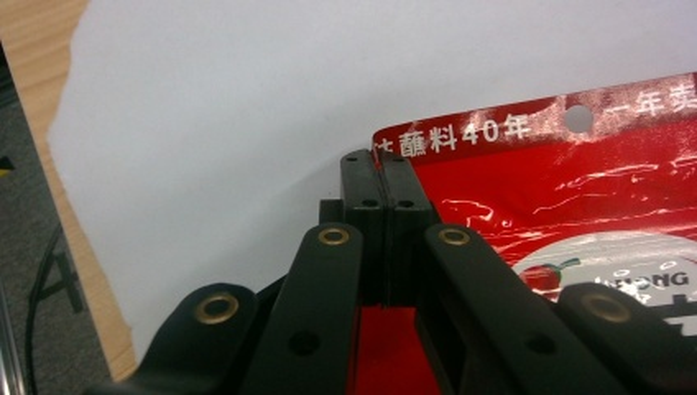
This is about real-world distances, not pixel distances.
Between pixel x=290, y=132 and pixel x=556, y=227, the distance is 89 mm.
Pixel x=556, y=227 appears at a camera distance of 100 mm.
From where the picture was taken, pixel x=186, y=132 is about 126 mm away.
Pixel x=290, y=132 sits 125 mm from the camera.
Seen from the camera, of pixel x=641, y=231 and pixel x=516, y=73 the further one is pixel x=516, y=73.
